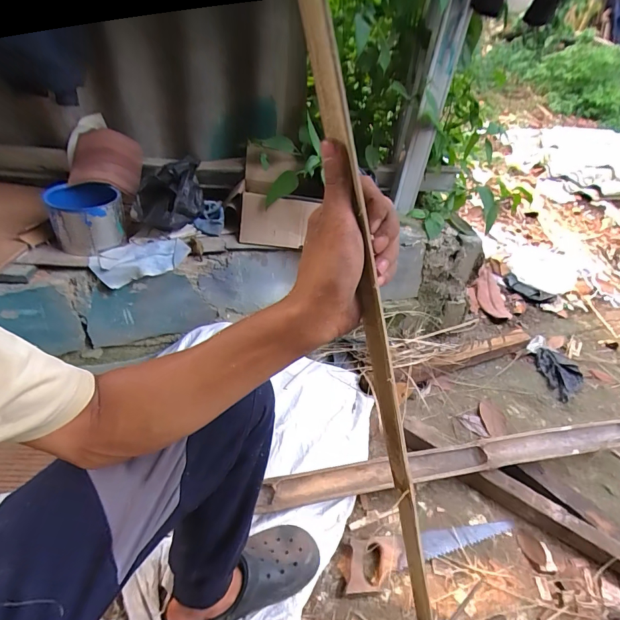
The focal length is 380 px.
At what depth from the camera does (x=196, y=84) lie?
1043 millimetres

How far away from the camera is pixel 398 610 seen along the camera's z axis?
0.72 metres

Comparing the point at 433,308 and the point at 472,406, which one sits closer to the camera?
the point at 472,406

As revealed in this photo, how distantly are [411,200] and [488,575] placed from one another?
3.369ft

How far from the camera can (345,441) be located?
946 mm

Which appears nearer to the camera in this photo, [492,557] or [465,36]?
[492,557]

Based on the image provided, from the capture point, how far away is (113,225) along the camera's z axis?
2.919 ft

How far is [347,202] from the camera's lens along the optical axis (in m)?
0.27

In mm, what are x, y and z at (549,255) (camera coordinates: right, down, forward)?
(1121, -253, 1768)

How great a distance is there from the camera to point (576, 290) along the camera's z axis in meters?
1.64

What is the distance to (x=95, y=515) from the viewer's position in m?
0.37

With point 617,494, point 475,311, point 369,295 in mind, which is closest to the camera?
point 369,295

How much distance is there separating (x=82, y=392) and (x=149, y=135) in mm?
1003

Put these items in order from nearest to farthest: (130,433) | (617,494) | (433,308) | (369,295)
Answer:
(369,295) < (130,433) < (617,494) < (433,308)

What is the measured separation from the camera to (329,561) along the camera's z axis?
2.520ft

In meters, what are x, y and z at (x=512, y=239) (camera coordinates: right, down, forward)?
(1.016, -0.354, 1.889)

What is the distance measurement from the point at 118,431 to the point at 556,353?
1459mm

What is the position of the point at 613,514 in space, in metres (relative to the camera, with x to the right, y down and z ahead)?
(0.724, 0.489, 0.901)

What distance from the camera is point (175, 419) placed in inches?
12.70

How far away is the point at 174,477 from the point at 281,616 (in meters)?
0.47

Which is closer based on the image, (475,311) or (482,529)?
(482,529)

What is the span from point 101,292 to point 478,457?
964mm

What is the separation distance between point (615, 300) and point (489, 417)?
1.03 metres
